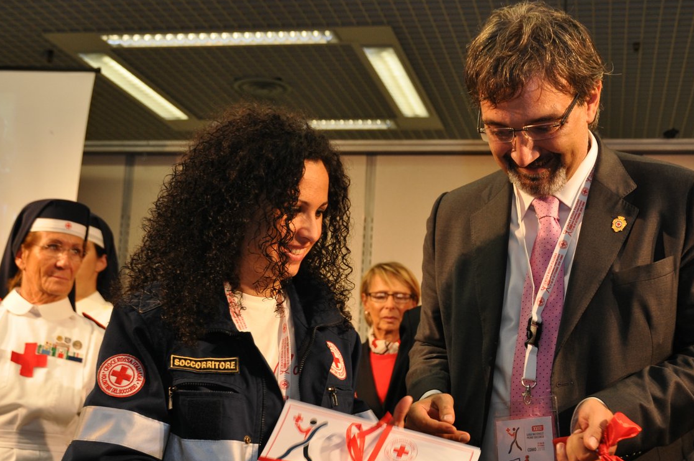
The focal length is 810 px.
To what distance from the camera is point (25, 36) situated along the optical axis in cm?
583

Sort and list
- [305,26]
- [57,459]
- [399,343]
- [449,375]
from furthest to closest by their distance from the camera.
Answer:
[305,26], [399,343], [57,459], [449,375]

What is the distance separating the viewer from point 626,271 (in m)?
1.77

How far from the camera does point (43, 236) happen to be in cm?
371

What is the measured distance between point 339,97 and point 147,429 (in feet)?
17.1

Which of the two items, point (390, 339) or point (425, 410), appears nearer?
point (425, 410)

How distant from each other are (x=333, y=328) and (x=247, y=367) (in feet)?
0.87

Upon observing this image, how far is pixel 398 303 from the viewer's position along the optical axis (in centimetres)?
456

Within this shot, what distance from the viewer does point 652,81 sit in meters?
5.78

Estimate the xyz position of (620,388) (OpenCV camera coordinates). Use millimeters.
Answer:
(553, 319, 1590)

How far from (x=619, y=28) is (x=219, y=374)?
4.33m

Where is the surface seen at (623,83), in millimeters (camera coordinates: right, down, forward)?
(2018, -1072, 5836)

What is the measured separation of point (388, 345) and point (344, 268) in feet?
8.17

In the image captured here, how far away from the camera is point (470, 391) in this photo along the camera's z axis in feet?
6.07

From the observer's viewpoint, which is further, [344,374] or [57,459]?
[57,459]

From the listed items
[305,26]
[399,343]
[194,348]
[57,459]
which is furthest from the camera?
[305,26]

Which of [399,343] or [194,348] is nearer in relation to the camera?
[194,348]

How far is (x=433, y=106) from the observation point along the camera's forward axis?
652 cm

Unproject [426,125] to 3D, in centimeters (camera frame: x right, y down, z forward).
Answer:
(68, -89, 686)

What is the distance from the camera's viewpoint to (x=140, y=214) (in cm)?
472

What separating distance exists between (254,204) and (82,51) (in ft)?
15.4

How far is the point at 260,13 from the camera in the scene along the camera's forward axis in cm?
533

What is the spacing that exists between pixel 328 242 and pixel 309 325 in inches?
14.3
